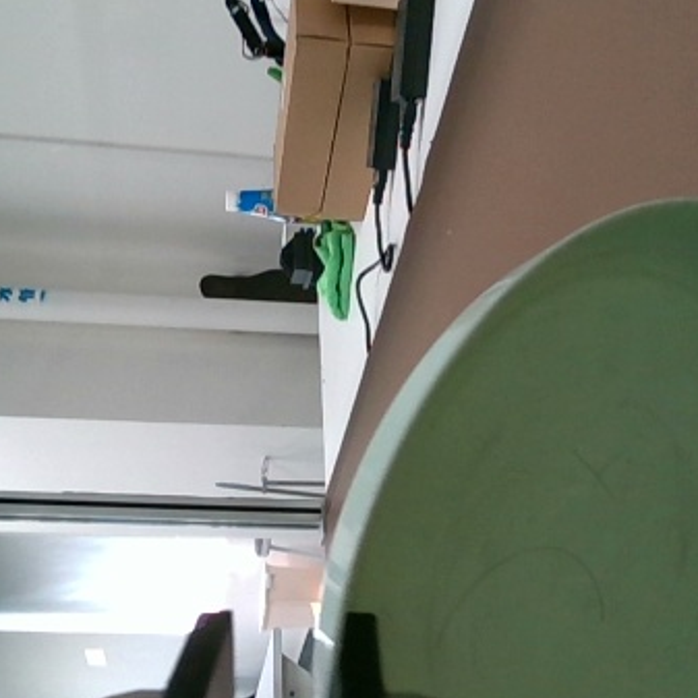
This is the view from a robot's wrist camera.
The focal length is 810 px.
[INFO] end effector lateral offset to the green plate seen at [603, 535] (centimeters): right by 7.7
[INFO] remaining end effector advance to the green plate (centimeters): 3.5
